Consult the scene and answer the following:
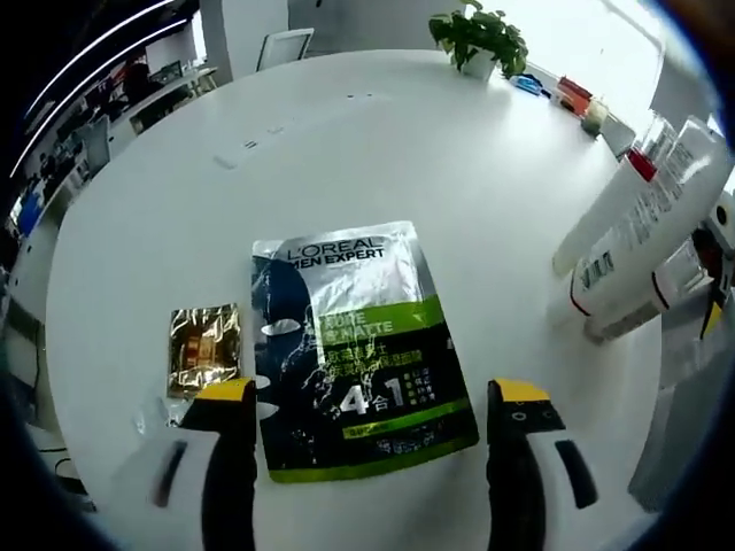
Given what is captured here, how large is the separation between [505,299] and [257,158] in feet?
0.911

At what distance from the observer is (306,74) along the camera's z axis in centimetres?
45.6

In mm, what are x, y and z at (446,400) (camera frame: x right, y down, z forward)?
(41, 71, 119)

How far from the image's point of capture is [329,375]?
0.402 feet

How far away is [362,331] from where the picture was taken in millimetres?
136

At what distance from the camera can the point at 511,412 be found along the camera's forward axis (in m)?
0.073

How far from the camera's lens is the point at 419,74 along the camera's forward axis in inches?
19.15

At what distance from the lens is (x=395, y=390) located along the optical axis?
0.395 ft

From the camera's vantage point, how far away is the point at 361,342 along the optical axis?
0.133m

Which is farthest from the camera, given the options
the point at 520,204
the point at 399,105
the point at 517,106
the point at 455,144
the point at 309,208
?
the point at 517,106

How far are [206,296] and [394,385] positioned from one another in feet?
0.460

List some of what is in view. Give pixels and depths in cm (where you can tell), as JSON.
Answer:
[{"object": "potted plant", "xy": [480, 35]}, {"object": "small pale sachet", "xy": [155, 413]}, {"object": "gold sachet", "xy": [204, 348], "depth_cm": 12.4}, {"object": "round white table", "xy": [379, 149], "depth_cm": 23.8}]

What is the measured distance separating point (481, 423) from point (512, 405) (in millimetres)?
47

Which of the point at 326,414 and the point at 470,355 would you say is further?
the point at 470,355

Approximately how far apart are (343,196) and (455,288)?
116 mm

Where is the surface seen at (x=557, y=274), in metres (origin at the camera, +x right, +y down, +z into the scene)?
(0.163, 0.001, 0.167)

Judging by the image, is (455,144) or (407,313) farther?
(455,144)

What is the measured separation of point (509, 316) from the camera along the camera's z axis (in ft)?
0.483
